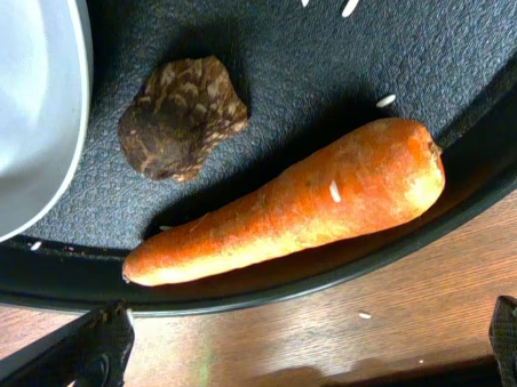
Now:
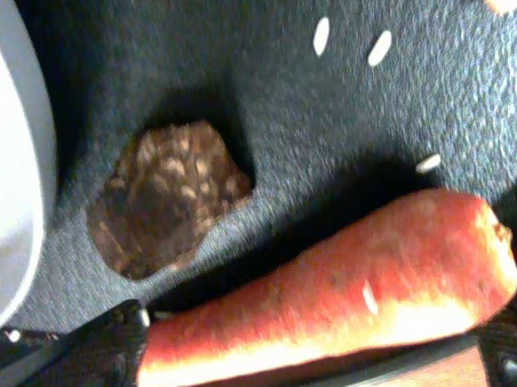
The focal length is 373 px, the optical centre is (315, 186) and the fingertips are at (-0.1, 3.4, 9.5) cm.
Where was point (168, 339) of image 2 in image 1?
[173, 240]
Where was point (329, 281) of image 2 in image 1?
[305, 183]
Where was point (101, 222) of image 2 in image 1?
[131, 128]
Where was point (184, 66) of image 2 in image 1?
[199, 11]
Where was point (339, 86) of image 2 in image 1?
[319, 33]
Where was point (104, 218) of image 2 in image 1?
[134, 124]
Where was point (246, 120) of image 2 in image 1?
[246, 58]
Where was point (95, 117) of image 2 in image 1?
[124, 50]
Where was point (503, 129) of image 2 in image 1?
[443, 76]
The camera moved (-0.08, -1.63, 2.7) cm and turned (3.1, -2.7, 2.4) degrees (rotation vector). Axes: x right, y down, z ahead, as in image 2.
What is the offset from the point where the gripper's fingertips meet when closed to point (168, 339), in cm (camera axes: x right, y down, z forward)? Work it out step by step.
Same point in image 1: (173, 240)
Lens distortion: small
Corrected for the turn = (173, 240) rotated by (-3.1, 2.7, -2.4) degrees = (194, 265)
Parallax in y = 265 - 339 = -74 px
Pixels from centre = 265 - 186 = 79 px
Depth = (focal length * move down - pixels from centre * move ahead) / parallax = (373 * (-1.63) - 79 * 2.7) / (-74) = (-607.99 - 213.3) / (-74) = -821.29 / (-74) = 11.1 cm
Right of the camera = (x - centre x) * depth / focal length = (168 - 315) * 11.1 / 373 = -4.4 cm
Down from the camera = (y - centre y) * depth / focal length = (339 - 186) * 11.1 / 373 = 4.6 cm
From the fingertips = (right, down, depth) - fingertips = (-4.4, 4.6, 11.1) - (-0.1, 3.4, 9.5) = (-4.3, 1.2, 1.6) cm
Between the fingers? no
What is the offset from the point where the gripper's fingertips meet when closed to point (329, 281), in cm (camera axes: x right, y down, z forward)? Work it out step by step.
Same point in image 1: (305, 183)
Lens distortion: small
Corrected for the turn = (305, 183) rotated by (-3.1, 2.7, -2.4) degrees = (323, 203)
Parallax in y = 203 - 281 = -78 px
Pixels from centre = 203 - 186 = 17 px
Depth = (focal length * move down - pixels from centre * move ahead) / parallax = (373 * (-1.63) - 17 * 2.7) / (-78) = (-607.99 - 45.9) / (-78) = -653.89 / (-78) = 8.4 cm
Right of the camera = (x - centre x) * depth / focal length = (329 - 315) * 8.4 / 373 = 0.3 cm
Down from the camera = (y - centre y) * depth / focal length = (281 - 186) * 8.4 / 373 = 2.1 cm
From the fingertips = (right, down, depth) - fingertips = (0.3, 2.1, 8.4) - (-0.1, 3.4, 9.5) = (0.4, -1.3, -1.1) cm
Between the fingers? maybe
